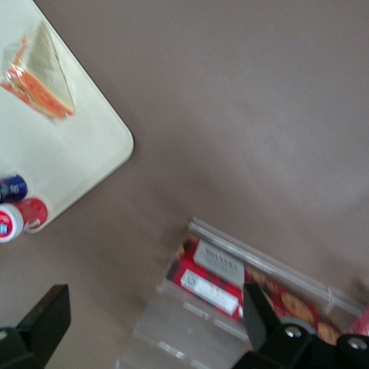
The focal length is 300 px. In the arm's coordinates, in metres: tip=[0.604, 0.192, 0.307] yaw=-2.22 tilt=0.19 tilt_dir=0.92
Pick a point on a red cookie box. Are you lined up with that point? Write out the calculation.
Red cookie box: at (217, 281)
Spot straight below the gripper: (211, 192)
Offset right in the image ≈ 0.017 m
Offset up in the image ≈ -0.092 m
Image right, in the arm's axes = (cos(yaw), sin(yaw)) = (cos(-2.22), sin(-2.22)) = (-0.605, -0.797)
Image up, in the arm's axes = (-sin(yaw), cos(yaw)) = (0.797, -0.605)
Move = offset right × image right + offset up × image up = 0.017 × (-0.605, -0.797) + (-0.092) × (0.797, -0.605) = (-0.084, 0.042) m
New position = tip + move = (0.604, 0.192) + (-0.084, 0.042) = (0.520, 0.234) m
Distance to move = √((-0.084)² + 0.042²) = 0.094 m
Lined up (within 0.02 m)? 0.094 ≥ 0.02, so no
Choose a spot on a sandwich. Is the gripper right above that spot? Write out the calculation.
Sandwich: at (38, 73)
Spot straight below the gripper: (211, 192)
Offset right in the image ≈ -0.229 m
Offset up in the image ≈ 0.176 m
Image right, in the arm's axes = (cos(yaw), sin(yaw)) = (cos(-2.22), sin(-2.22)) = (-0.605, -0.797)
Image up, in the arm's axes = (-sin(yaw), cos(yaw)) = (0.797, -0.605)
Move = offset right × image right + offset up × image up = -0.229 × (-0.605, -0.797) + 0.176 × (0.797, -0.605) = (0.279, 0.076) m
New position = tip + move = (0.604, 0.192) + (0.279, 0.076) = (0.883, 0.268) m
Distance to move = √(0.279² + 0.076²) = 0.289 m
Lined up (within 0.02 m)? 0.289 ≥ 0.02, so no
